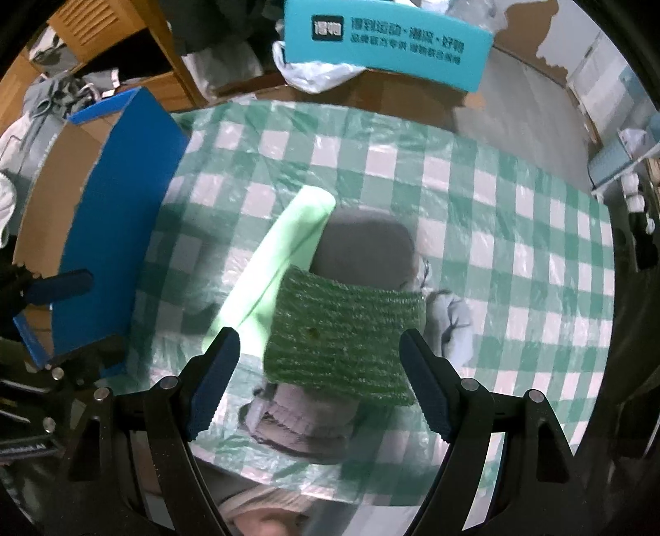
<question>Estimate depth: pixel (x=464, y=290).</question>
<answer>220mm</answer>
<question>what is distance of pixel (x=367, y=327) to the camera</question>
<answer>153mm</answer>
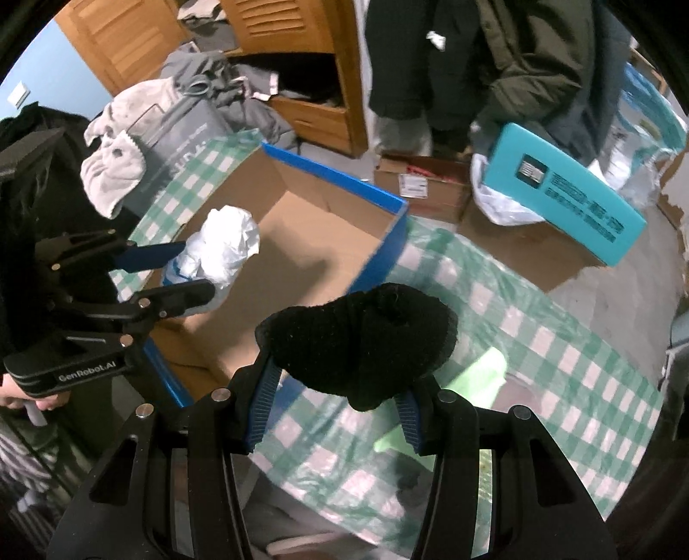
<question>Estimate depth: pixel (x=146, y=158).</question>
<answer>450mm</answer>
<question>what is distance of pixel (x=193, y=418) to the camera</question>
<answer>61mm</answer>
